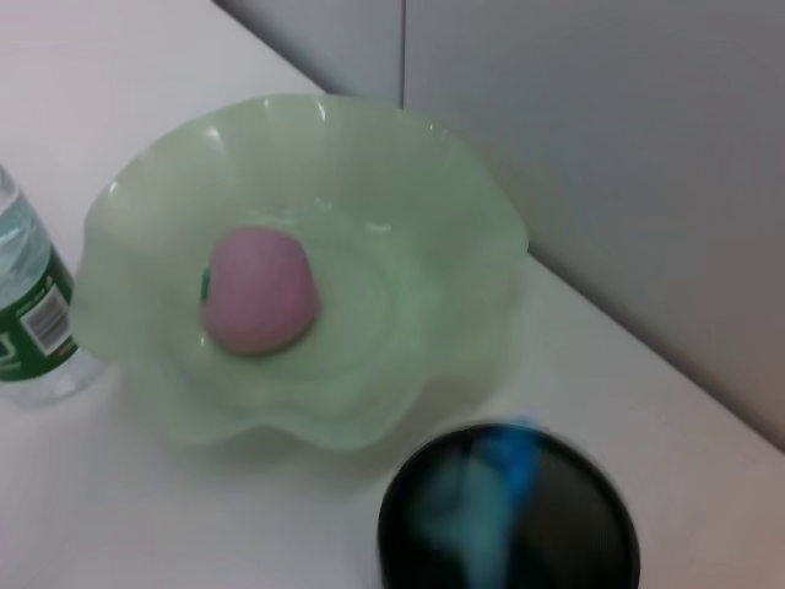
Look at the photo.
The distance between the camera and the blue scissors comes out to 265 mm.
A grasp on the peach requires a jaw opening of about 56 mm.
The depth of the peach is 357 mm.
